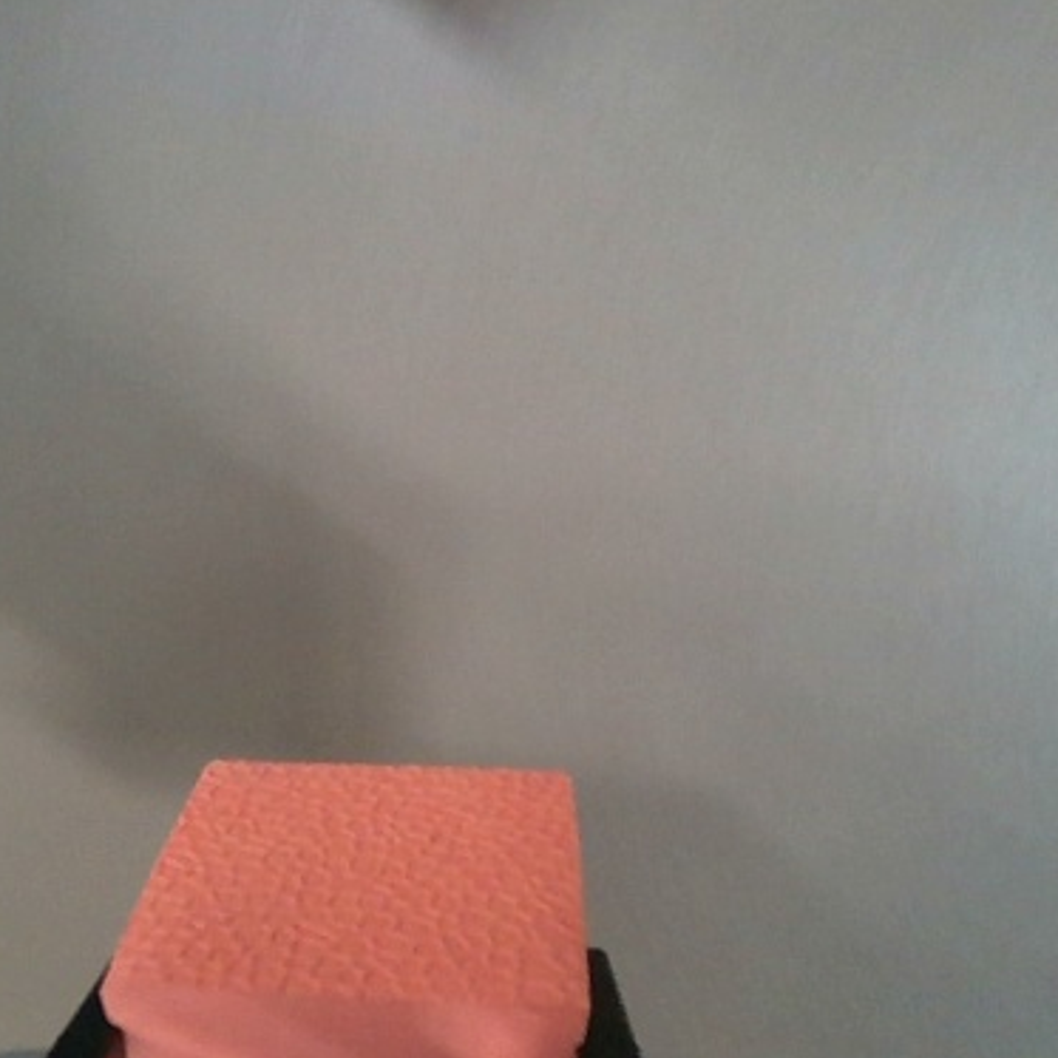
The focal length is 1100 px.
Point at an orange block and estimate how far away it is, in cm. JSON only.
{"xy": [344, 991], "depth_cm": 13.2}
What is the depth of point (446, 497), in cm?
23.9
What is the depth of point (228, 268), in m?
0.23
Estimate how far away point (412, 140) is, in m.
0.22
